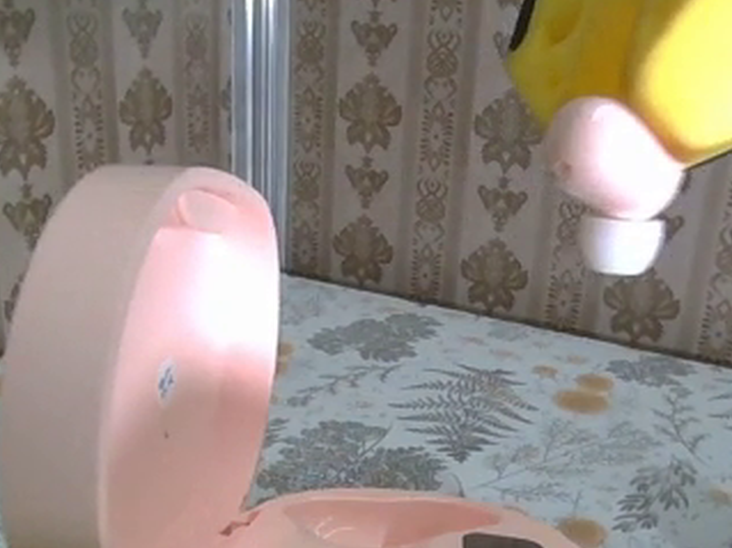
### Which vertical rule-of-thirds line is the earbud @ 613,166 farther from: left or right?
left

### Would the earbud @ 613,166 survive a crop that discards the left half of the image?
yes

